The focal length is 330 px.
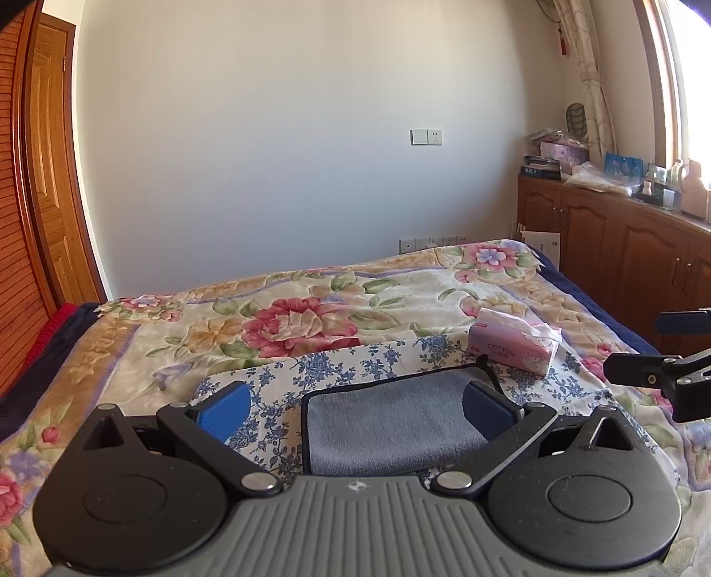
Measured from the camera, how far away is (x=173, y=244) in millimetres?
1550

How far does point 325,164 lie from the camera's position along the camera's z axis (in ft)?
5.00

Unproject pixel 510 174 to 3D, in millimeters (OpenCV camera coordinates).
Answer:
(884, -777, 1676)

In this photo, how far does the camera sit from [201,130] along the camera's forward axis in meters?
1.32

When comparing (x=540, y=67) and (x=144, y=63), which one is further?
(x=540, y=67)

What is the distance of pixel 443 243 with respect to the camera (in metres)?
1.81

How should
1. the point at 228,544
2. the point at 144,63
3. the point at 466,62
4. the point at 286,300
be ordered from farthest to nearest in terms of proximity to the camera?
1. the point at 466,62
2. the point at 144,63
3. the point at 286,300
4. the point at 228,544

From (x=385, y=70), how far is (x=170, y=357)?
1574 millimetres

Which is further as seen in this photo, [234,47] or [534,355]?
[234,47]

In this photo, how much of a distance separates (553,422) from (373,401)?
15.78 inches

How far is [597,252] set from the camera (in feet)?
3.91

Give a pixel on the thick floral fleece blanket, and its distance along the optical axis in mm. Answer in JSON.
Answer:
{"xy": [302, 320], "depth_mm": 768}

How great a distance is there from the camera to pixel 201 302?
87.3 centimetres

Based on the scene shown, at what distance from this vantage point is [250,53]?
1.19 meters

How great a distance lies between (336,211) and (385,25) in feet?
3.49

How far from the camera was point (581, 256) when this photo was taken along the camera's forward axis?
1302mm

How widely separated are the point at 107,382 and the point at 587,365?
947mm

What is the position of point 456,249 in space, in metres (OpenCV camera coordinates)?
(0.316, -0.189, 1.034)
